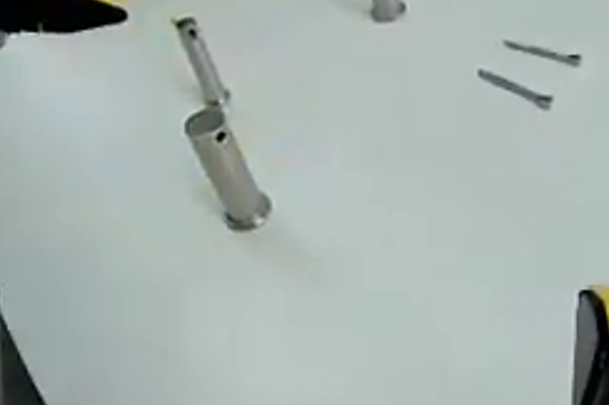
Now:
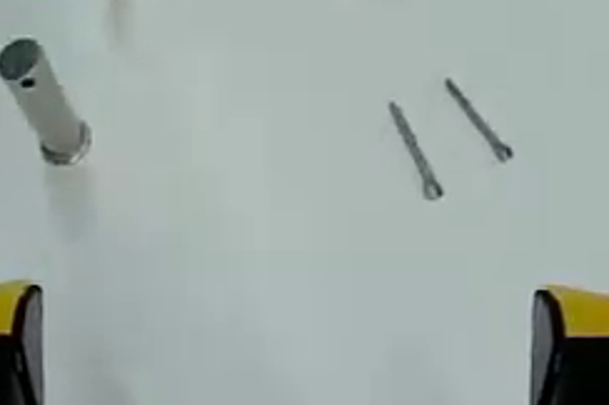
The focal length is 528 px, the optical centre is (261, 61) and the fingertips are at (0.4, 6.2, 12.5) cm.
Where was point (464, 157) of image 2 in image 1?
[550, 75]
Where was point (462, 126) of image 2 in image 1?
[535, 61]
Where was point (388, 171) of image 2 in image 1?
[504, 108]
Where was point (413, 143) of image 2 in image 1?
[509, 85]
